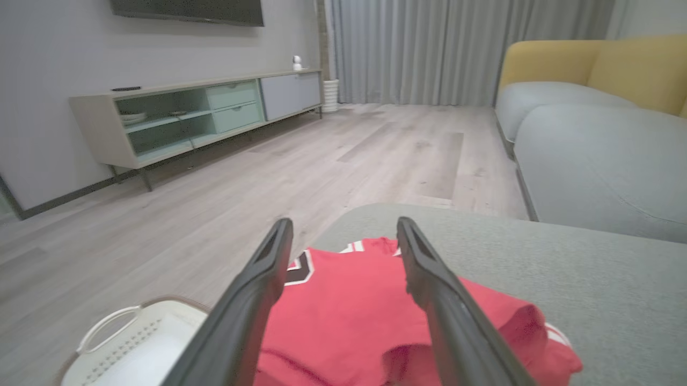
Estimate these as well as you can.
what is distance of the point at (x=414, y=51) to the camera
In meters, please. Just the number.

3.169

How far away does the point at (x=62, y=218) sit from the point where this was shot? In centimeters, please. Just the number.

117.3

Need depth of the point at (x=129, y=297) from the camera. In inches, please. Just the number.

29.2

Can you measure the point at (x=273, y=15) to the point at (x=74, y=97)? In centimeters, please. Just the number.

176.0

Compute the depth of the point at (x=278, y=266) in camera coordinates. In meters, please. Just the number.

0.084

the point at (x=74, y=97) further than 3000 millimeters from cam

no

